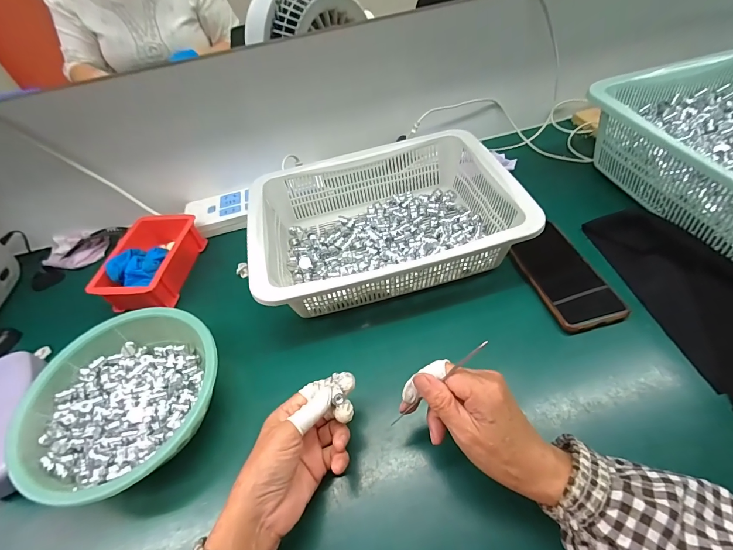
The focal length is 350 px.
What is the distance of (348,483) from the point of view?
12.44 inches

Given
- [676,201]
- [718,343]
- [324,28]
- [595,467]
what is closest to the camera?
[595,467]

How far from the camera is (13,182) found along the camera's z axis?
0.527 metres

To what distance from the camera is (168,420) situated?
35.1 cm

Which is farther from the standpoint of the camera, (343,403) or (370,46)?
(370,46)

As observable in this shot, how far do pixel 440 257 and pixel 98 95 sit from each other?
1.762ft

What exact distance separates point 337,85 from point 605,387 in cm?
59.8

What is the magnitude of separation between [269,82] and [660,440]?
0.692 meters

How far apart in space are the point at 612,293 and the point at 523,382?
155mm

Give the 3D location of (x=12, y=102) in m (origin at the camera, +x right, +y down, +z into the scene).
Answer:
(-0.463, -0.225, 0.457)

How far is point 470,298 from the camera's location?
441 millimetres

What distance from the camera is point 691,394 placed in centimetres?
32.9

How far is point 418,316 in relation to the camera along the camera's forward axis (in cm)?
43.2

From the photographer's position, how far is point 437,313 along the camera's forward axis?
1.414 ft

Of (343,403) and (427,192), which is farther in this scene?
(427,192)

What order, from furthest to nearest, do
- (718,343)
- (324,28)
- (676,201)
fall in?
(324,28) → (676,201) → (718,343)

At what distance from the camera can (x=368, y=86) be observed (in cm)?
63.8

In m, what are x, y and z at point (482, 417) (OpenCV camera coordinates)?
(0.083, 0.102, 0.250)

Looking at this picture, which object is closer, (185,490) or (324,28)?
(185,490)

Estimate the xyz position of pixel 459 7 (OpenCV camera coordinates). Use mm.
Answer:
(145, -418, 547)

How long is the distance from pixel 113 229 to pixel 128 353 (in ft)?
1.024

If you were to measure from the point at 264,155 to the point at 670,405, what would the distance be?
0.662 metres

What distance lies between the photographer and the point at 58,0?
0.876m
